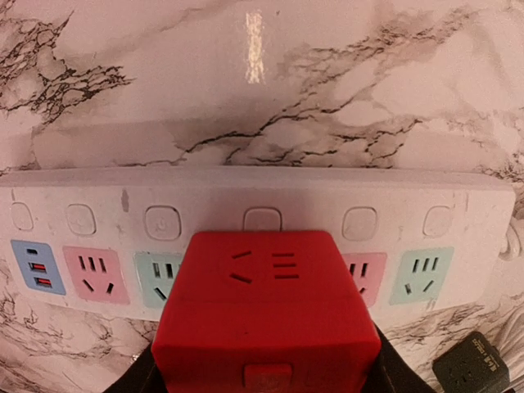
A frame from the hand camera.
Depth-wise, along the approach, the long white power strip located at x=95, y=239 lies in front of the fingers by 1.3 in.
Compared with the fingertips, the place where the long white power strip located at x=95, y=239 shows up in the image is higher.
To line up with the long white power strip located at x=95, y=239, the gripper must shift left.
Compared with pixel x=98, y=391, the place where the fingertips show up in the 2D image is higher.
